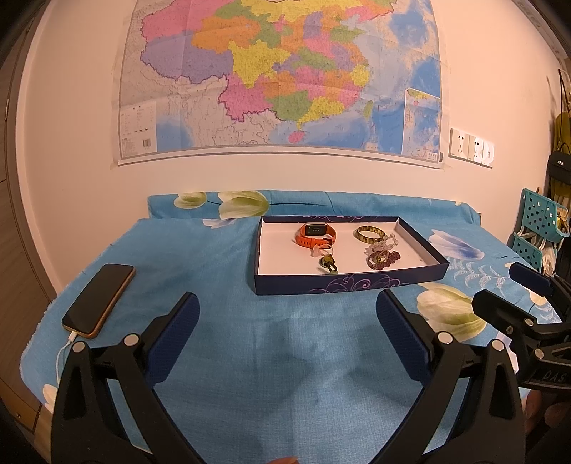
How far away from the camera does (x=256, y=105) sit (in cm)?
43.9

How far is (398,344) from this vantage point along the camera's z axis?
78 millimetres

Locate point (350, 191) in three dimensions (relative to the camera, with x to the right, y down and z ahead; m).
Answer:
(0.162, -0.100, 0.535)

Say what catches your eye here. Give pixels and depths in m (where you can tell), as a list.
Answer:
- black phone (99, 299)
- orange watch (315, 236)
- small green pendant (329, 263): 0.315 m
- dark red bead string (382, 259)
- green-brown bangle (370, 234)
- shallow dark-blue tray (350, 285): 0.269 m

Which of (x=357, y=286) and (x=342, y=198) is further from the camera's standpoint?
(x=342, y=198)

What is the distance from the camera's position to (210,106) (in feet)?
1.42

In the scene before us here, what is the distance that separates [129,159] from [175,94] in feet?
0.73

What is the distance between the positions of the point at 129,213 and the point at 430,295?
0.75 m

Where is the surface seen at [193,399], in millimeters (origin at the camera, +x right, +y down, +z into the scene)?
(-80, 146, 134)

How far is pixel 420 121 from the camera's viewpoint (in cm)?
45.4

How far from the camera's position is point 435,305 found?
0.779 ft

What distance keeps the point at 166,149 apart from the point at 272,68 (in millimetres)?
322

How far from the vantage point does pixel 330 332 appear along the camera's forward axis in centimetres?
21.6

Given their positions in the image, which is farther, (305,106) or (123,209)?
(123,209)

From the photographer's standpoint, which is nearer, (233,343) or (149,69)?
(233,343)

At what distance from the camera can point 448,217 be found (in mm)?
533

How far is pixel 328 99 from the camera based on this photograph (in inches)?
17.12

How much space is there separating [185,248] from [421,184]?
607 millimetres
